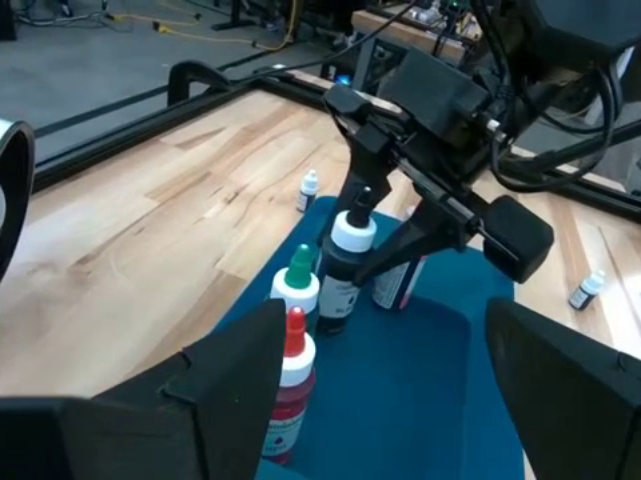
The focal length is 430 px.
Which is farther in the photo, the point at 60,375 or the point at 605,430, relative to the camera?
the point at 60,375

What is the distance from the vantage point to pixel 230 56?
12.558 ft

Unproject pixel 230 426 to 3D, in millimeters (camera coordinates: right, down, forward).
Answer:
(-15, 31, 72)

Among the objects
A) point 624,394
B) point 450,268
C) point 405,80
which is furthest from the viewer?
point 450,268

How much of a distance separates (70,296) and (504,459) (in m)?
0.319

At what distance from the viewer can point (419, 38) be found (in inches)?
73.70

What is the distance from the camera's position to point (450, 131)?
240mm

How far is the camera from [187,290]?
0.365 m

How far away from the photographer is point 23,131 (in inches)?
10.04

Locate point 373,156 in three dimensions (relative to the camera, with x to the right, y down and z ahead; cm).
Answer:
(3.5, -5.4, 27.9)

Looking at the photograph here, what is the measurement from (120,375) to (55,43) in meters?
3.678

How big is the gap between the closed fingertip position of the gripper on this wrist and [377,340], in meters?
0.262

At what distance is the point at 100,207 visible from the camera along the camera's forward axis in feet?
1.402

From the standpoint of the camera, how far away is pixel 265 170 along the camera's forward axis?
559mm

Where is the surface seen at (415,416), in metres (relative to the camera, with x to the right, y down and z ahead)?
(0.070, 0.128, 0.308)

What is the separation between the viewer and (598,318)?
0.451 metres

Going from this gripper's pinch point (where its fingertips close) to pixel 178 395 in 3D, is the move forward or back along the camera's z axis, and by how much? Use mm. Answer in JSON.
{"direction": "back", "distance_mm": 47}

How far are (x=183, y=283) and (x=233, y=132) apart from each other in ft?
1.043

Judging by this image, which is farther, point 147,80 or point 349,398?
point 147,80

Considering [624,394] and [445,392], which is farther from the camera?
[445,392]

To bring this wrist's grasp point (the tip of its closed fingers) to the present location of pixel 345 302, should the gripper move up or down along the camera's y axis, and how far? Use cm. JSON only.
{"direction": "down", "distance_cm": 2.5}

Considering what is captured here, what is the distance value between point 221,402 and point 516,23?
24.1cm

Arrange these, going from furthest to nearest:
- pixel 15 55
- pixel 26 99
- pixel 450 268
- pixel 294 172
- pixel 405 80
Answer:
1. pixel 15 55
2. pixel 26 99
3. pixel 294 172
4. pixel 450 268
5. pixel 405 80

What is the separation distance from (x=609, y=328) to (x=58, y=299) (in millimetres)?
517

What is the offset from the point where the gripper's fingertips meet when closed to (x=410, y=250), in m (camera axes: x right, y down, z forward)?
(0.040, -0.014, 0.166)

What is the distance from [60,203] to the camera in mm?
420

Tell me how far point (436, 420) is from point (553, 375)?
0.262 metres
